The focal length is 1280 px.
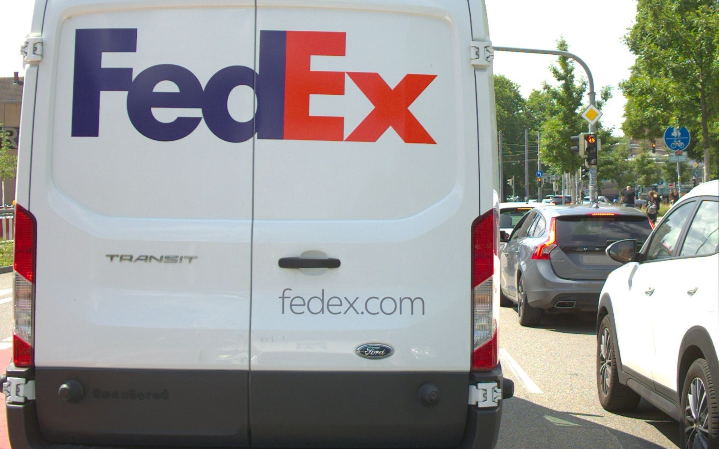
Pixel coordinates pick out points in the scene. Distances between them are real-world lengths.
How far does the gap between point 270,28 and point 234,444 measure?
5.20 ft

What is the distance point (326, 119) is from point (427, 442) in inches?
50.4

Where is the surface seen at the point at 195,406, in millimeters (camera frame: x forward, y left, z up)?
(4860, 613, -704)

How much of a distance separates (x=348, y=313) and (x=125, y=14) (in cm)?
145

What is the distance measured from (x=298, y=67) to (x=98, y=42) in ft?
2.59

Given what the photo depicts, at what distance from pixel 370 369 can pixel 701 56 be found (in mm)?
16517

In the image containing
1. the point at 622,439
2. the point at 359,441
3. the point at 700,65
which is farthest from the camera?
the point at 700,65

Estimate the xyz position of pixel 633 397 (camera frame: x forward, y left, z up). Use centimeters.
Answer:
(901, -194, -124)

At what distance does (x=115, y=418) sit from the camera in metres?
4.92

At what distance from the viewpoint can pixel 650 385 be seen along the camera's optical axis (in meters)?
8.46

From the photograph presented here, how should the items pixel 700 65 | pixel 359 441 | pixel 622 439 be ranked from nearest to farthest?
pixel 359 441 → pixel 622 439 → pixel 700 65

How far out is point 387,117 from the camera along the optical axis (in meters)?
4.99

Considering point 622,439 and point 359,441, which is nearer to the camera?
point 359,441

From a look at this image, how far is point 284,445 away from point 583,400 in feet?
18.1

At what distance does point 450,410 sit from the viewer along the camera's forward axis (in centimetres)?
490

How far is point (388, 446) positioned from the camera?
486 centimetres

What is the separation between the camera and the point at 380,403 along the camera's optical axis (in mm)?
4868

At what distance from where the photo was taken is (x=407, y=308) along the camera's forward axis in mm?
4908

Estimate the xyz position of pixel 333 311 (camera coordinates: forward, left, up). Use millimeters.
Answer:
(4883, 89, -346)

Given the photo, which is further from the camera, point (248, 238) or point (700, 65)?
point (700, 65)

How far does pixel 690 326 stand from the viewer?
23.4 ft

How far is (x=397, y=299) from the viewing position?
4911mm
